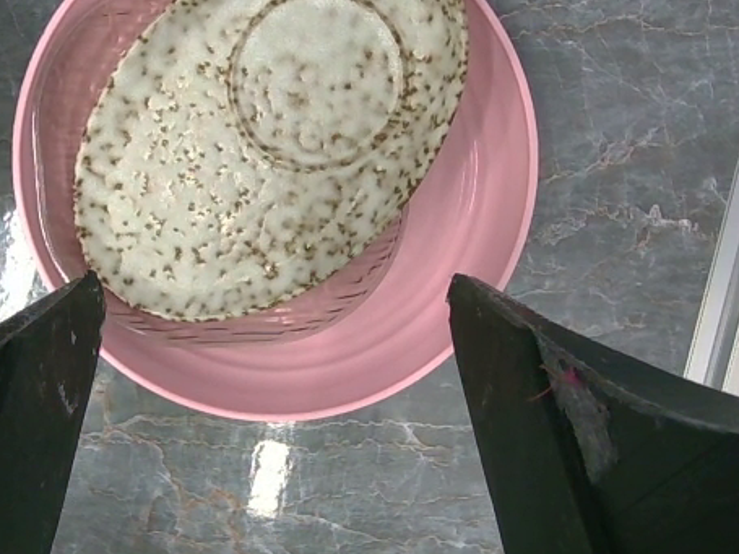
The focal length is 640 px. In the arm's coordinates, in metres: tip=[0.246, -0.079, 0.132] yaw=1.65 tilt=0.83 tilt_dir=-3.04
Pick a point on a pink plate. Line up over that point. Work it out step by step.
Pink plate: pixel (468, 216)
Where the gripper would land: (285, 252)
Gap right in the image ≈ 0.075 m
Gap up in the image ≈ 0.012 m
Image right, in the arm's axes = (cos(yaw), sin(yaw)) = (cos(1.65), sin(1.65)) = (-0.079, 0.997)
Image up, in the arm's axes = (-sin(yaw), cos(yaw)) = (-0.997, -0.079)
Move = gap right * image right + gap up * image up = 0.075 * (-0.079, 0.997) + 0.012 * (-0.997, -0.079) = (-0.018, 0.074) m
Target = tip + move = (0.246, -0.079) + (-0.018, 0.074) = (0.228, -0.005) m
Distance to move = sqrt((-0.018)^2 + 0.074^2) = 0.076 m
Lined up before moving (within 0.02 m)? 0.076 >= 0.02, so no
